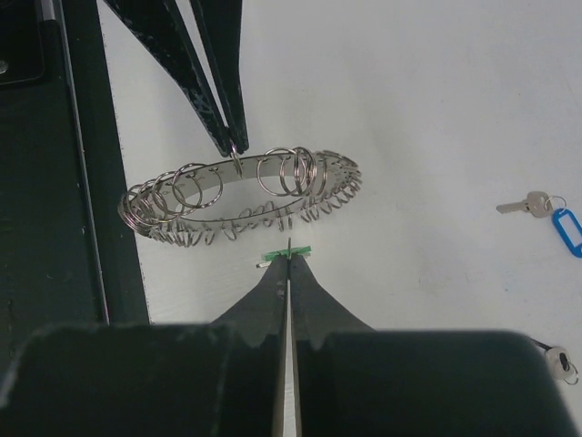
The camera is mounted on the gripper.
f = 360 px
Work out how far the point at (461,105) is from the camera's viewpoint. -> Maybe 34.4 centimetres.
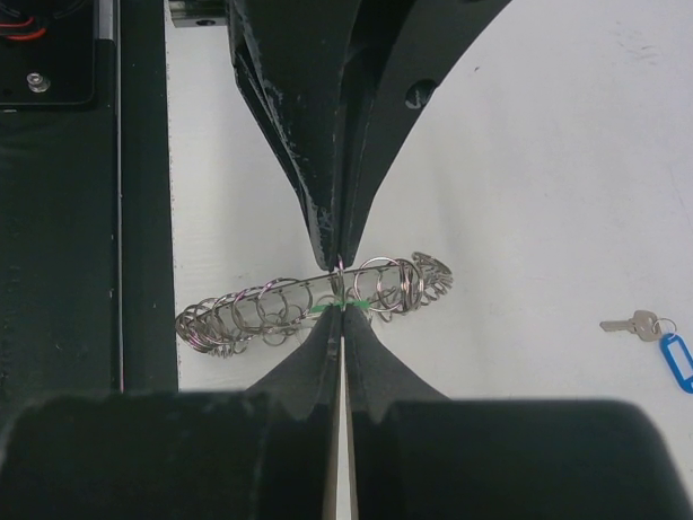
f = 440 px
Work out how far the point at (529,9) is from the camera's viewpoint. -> Maybe 44.6 centimetres.
